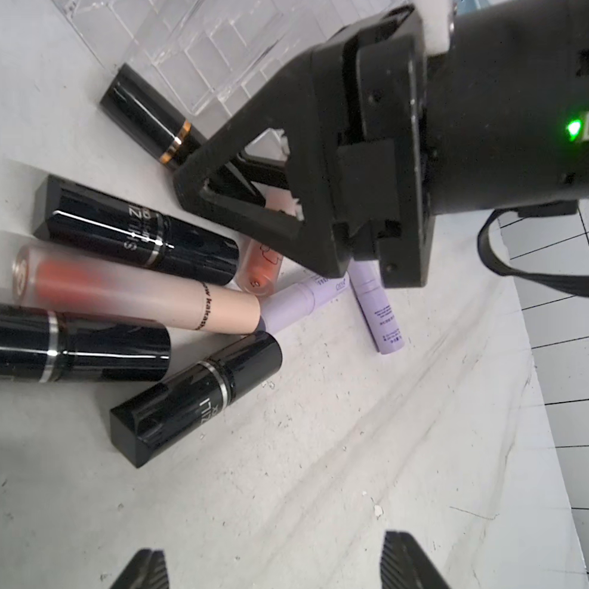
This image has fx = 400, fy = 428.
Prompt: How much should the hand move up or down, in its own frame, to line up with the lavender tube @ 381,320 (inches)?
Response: down by 0.9

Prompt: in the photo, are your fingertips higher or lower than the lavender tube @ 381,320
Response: lower

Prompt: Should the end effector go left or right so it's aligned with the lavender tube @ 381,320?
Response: right

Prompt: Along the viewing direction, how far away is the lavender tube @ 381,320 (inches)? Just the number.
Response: 10.3

